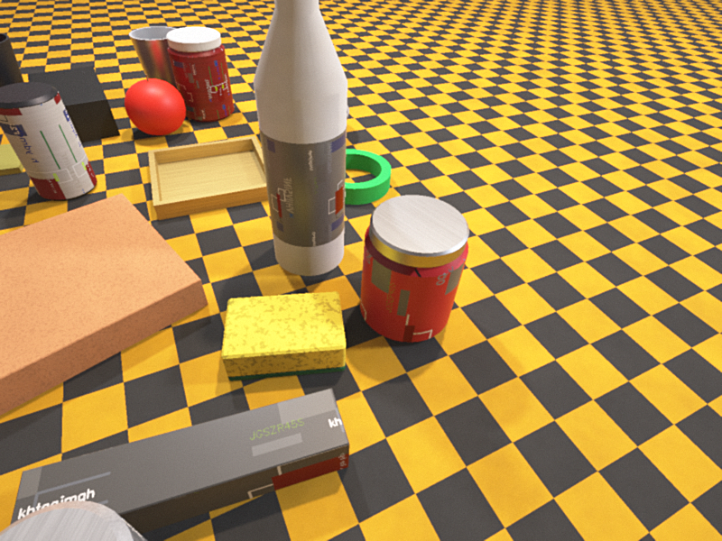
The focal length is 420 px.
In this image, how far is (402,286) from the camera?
13.06 inches

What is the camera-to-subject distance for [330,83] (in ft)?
1.052

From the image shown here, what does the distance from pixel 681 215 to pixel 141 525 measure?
0.677 metres

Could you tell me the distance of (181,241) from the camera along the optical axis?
18.67 inches

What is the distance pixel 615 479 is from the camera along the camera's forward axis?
306 mm

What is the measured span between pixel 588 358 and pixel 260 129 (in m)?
0.355

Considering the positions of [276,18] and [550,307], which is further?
[550,307]

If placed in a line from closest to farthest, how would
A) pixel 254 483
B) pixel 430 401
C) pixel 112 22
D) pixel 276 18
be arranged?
pixel 254 483
pixel 276 18
pixel 430 401
pixel 112 22

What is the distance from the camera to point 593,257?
48.6 cm

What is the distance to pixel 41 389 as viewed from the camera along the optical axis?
33.1 centimetres

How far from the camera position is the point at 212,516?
0.277 meters

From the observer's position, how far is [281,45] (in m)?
0.304

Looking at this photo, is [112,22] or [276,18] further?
[112,22]

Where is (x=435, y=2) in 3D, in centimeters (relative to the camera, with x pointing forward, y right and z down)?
(141.3, 25.1, -90.4)

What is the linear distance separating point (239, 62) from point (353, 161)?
49.2 cm

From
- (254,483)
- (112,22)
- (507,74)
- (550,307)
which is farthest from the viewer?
(112,22)

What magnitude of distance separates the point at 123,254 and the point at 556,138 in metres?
0.668

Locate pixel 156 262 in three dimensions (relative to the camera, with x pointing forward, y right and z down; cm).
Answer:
(39.7, -19.3, -0.7)

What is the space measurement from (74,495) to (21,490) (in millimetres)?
32

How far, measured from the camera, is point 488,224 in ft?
1.714

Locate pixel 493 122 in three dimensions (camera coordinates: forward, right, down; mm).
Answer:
(742, 234, -262)

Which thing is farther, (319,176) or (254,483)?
(319,176)
